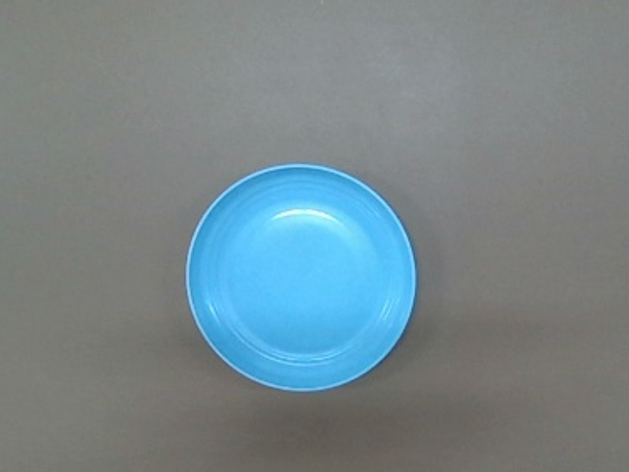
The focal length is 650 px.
[request] I'd like to know the width of the blue plate.
[reply] about 20 cm
